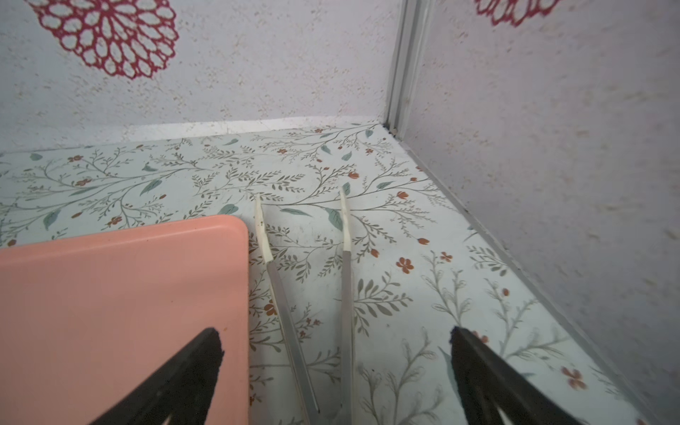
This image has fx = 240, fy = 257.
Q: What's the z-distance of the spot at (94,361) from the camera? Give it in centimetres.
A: around 16.1 centimetres
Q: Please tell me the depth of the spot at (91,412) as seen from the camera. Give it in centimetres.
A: around 14.2 centimetres
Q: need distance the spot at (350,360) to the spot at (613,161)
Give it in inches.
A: around 10.7 inches
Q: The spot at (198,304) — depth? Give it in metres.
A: around 0.194 metres
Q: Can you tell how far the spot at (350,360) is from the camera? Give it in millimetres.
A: around 174 millimetres
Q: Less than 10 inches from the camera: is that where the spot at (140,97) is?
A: no
